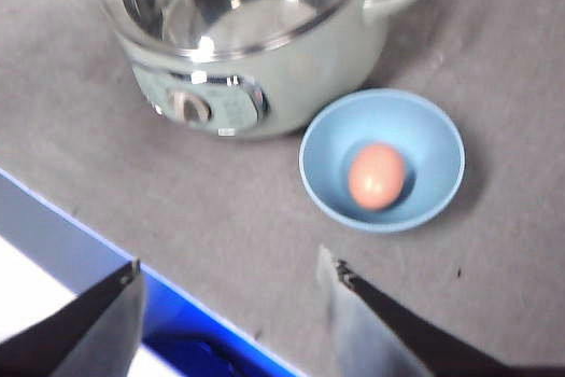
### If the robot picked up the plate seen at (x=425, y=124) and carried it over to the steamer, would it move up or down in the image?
up

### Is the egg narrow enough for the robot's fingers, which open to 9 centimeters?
Yes

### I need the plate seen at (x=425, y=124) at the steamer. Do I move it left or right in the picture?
left

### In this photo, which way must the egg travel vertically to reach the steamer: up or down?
up

